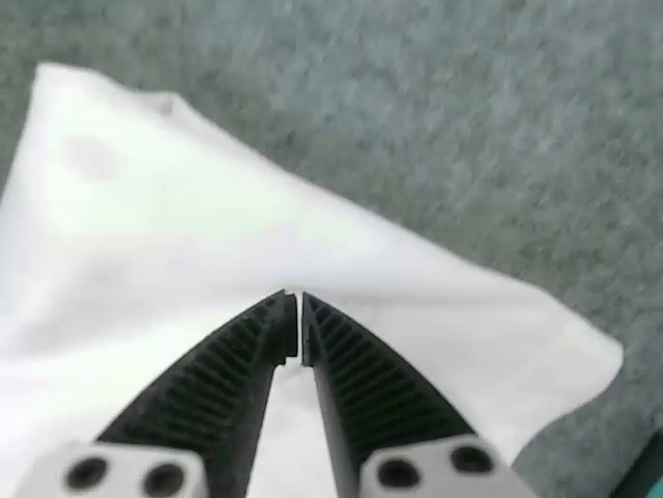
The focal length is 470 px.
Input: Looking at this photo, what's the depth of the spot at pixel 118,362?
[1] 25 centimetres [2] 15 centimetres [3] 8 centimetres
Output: 2
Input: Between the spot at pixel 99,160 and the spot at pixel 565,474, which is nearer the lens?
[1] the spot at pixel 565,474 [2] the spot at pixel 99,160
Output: 2
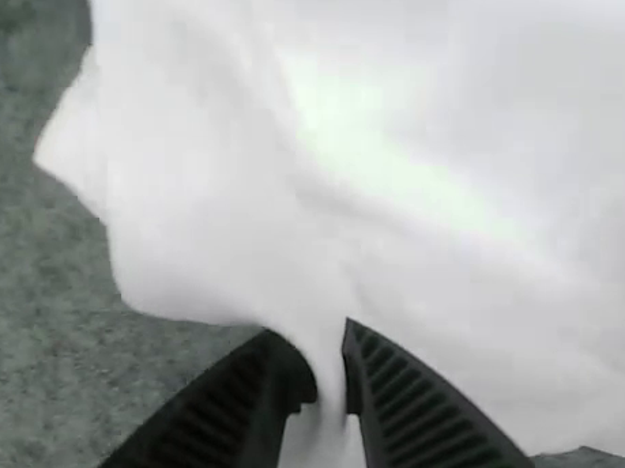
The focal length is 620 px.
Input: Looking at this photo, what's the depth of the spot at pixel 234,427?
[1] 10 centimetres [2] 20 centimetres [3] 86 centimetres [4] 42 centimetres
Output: 1
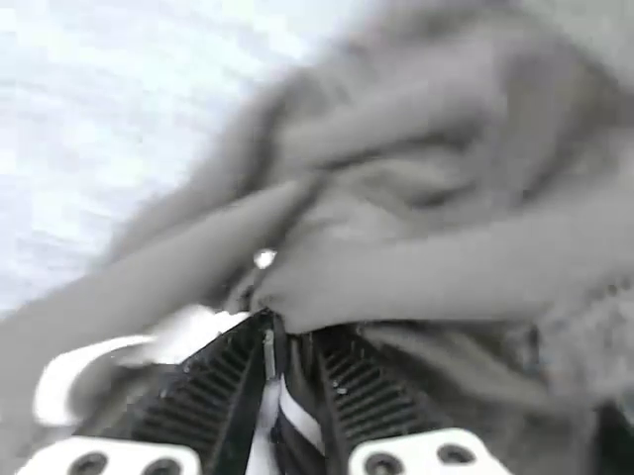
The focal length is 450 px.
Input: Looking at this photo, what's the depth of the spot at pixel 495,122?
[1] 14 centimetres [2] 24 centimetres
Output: 1
